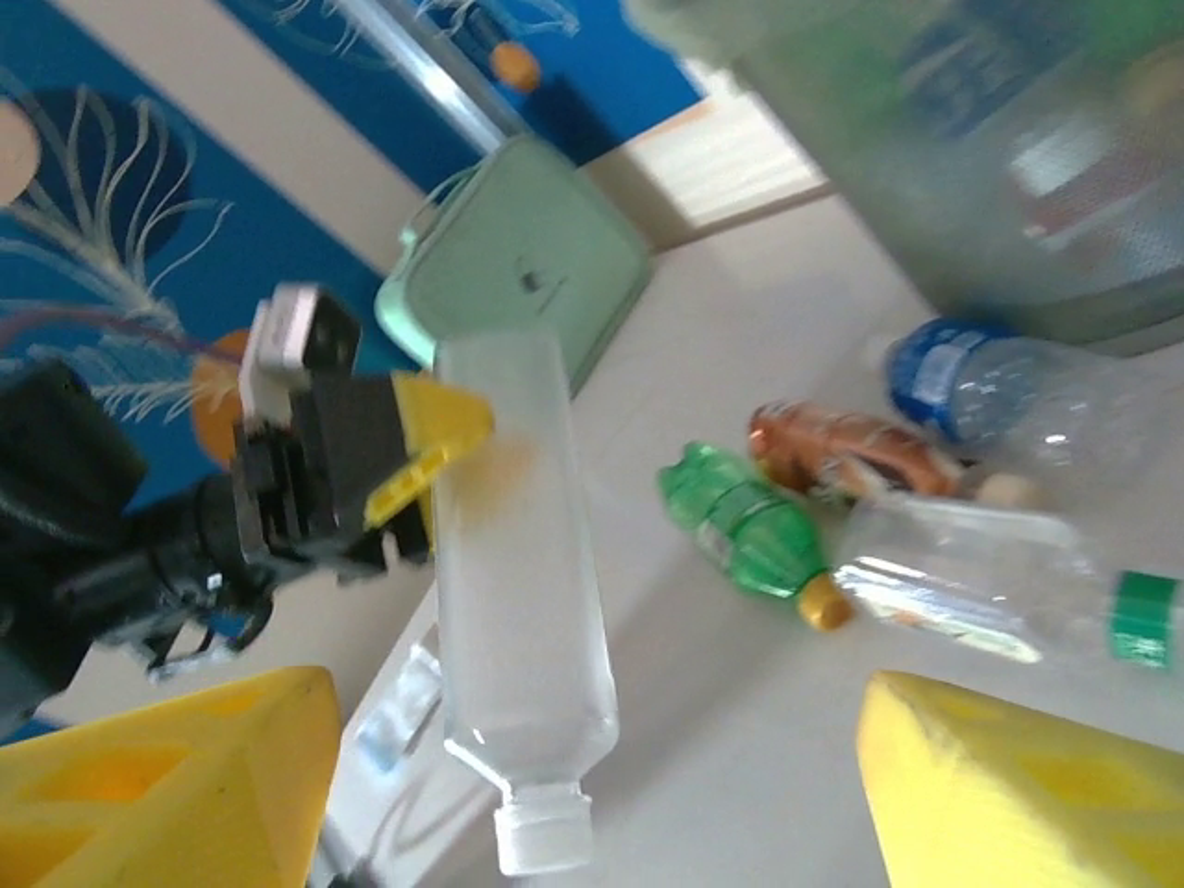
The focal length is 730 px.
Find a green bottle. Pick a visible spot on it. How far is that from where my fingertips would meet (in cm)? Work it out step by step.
Where the fingertips would meet: pixel (598, 703), depth ≈ 9.4 cm
Green bottle: pixel (744, 522), depth ≈ 42.2 cm
Ahead = object depth - fingertip depth = 42.2 - 9.4 = 32.8 cm
Right of the fingertips ≈ 8.9 cm
Down from the fingertips ≈ 1.2 cm
Total distance = sqrt(ahead^2 + right^2 + down^2) = sqrt(32.8^2 + 8.9^2 + 1.2^2) = 34.0 cm
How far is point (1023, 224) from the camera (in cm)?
33.0
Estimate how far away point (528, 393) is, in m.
0.306
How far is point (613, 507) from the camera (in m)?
0.635
